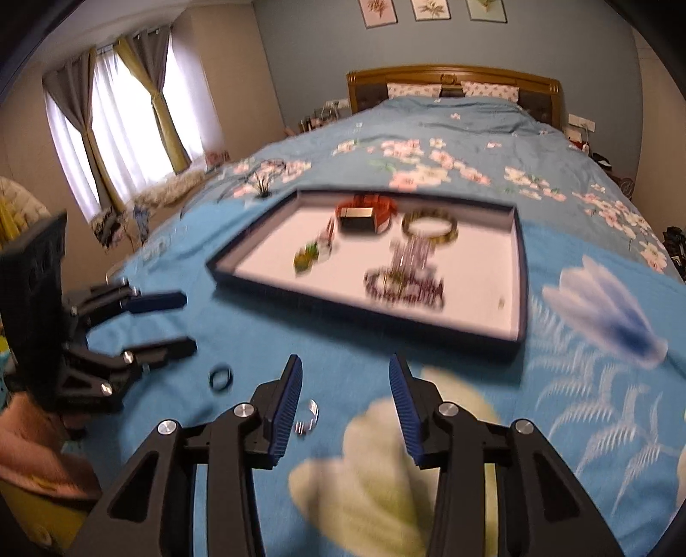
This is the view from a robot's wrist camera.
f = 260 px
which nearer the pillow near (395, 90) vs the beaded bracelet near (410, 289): beaded bracelet
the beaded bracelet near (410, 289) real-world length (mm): 70
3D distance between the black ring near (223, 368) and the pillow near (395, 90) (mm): 2250
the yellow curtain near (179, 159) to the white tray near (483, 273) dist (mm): 2713
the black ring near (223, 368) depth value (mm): 193
